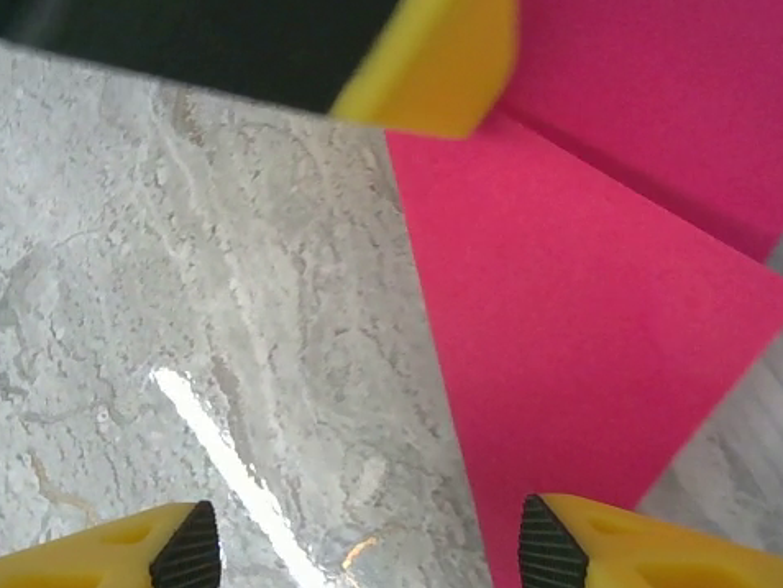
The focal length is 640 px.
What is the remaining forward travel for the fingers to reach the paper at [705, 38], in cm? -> 7.8
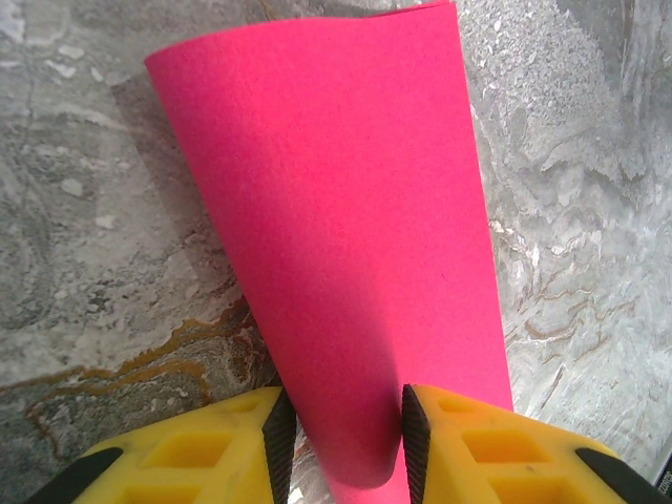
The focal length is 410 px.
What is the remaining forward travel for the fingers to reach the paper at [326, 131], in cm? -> 0.9
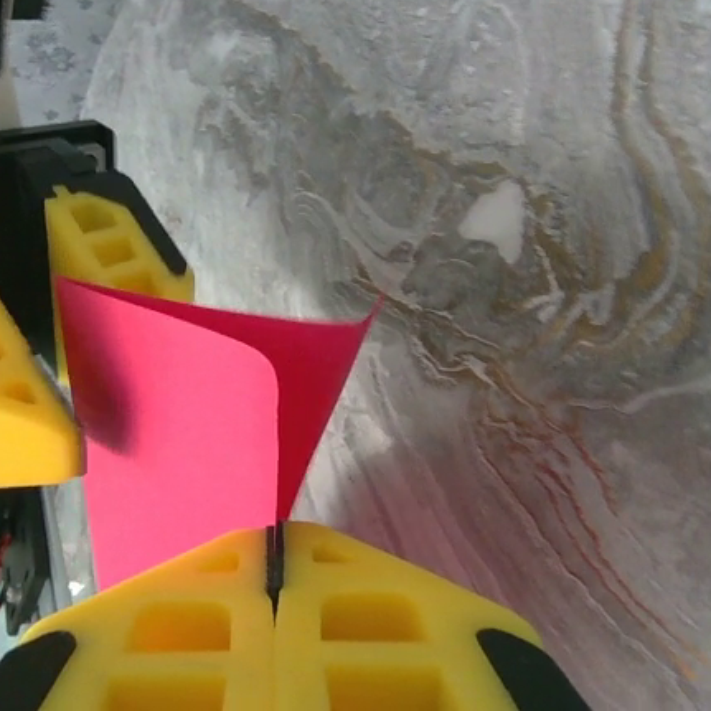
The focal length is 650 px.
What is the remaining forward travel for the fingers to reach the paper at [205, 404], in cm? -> 2.1
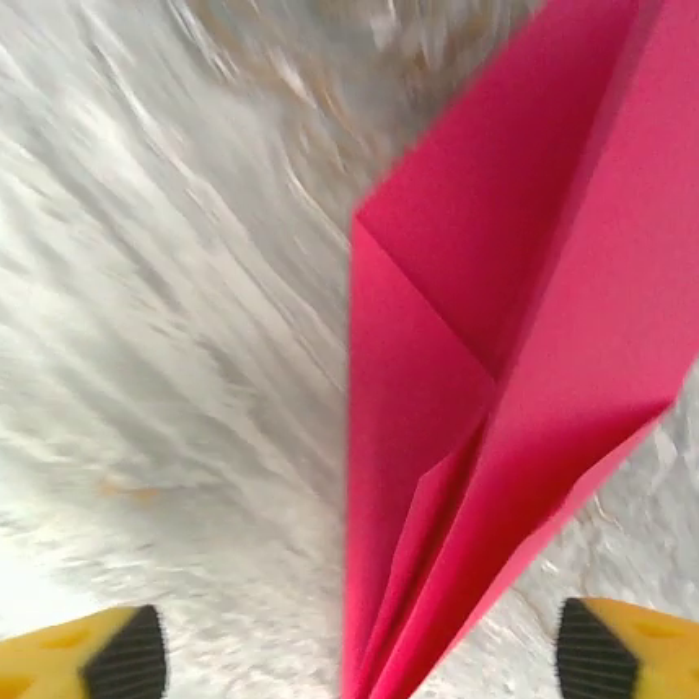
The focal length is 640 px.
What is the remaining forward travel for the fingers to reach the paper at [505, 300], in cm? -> 7.7
